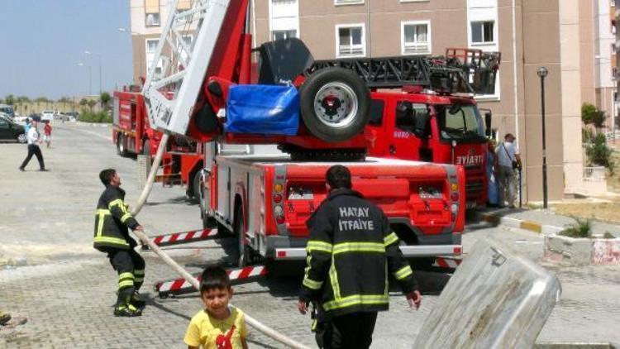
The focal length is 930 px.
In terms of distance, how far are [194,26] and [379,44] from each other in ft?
90.2

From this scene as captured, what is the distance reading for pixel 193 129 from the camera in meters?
11.9

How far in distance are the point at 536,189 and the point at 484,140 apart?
15.9 metres

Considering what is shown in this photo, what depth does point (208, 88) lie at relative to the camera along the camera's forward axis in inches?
462

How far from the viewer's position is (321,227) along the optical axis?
6082 mm

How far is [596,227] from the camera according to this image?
1698 cm

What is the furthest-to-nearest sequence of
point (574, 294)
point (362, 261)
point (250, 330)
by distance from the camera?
point (574, 294)
point (250, 330)
point (362, 261)

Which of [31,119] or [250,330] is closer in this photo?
[250,330]

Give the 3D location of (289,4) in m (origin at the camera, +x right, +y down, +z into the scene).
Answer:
(-0.85, -7.13, 39.19)

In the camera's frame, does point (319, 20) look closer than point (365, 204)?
No

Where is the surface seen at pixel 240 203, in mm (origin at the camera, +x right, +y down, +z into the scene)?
(-890, 364, 11898)

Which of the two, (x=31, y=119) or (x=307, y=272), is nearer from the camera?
(x=307, y=272)

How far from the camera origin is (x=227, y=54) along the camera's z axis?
12.0m

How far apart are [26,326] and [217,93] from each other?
12.6ft

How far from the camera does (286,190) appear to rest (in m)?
10.2

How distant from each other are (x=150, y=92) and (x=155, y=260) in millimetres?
2899

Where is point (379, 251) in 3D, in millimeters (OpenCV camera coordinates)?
(457, 506, 6113)

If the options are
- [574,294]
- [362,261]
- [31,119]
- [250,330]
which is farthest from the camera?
[31,119]

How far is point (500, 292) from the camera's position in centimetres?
340

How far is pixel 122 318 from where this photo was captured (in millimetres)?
9742

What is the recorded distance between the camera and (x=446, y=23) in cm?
3925

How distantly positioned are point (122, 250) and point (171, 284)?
90 cm

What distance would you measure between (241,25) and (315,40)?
27143mm
